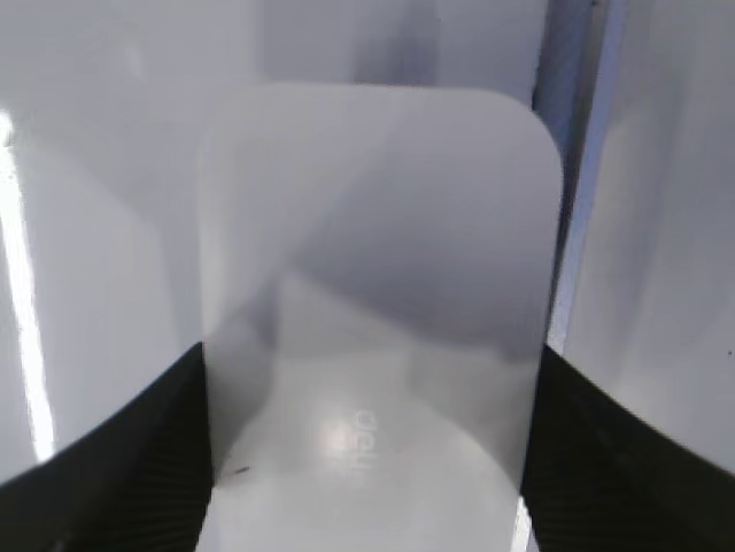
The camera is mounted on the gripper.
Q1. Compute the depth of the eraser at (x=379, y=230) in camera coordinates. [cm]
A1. Approximately 9.5 cm.

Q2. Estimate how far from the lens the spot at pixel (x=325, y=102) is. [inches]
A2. Approximately 3.6 in.

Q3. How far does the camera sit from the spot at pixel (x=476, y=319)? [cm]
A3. Approximately 9.8 cm.

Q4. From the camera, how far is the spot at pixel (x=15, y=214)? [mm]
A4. Approximately 163 mm.

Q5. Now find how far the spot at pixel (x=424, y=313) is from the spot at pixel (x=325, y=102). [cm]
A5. Approximately 3.9 cm.

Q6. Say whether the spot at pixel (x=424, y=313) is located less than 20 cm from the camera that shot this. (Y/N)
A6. Y.

